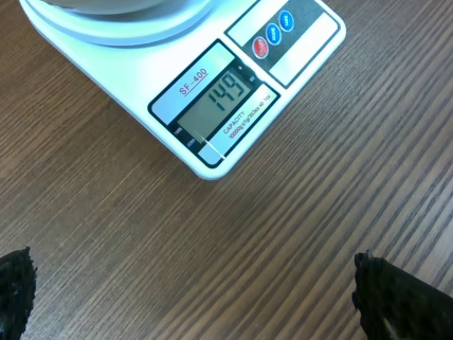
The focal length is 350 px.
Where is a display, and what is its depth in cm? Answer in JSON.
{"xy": [228, 91], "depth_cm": 21.6}
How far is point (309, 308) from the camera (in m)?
0.201
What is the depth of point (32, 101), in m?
0.226
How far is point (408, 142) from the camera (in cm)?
23.6
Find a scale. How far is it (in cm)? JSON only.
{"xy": [204, 60], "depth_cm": 21.8}
